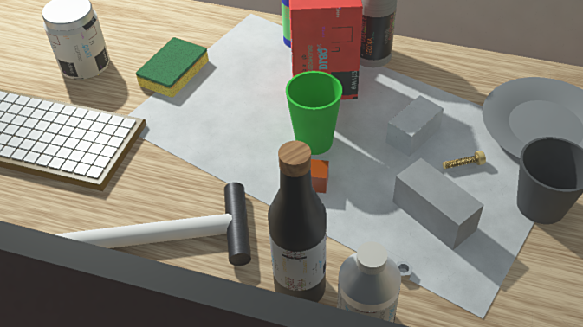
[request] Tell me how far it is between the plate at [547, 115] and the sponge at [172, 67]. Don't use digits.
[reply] fifty-six centimetres
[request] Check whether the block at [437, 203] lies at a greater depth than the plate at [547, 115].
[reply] no
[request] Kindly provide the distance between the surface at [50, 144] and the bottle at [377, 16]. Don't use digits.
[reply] forty-nine centimetres
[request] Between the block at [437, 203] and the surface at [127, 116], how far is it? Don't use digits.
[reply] forty-six centimetres
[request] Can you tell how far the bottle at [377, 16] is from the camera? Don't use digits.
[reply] ninety-six centimetres
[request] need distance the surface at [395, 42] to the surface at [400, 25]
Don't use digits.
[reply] forty-two centimetres
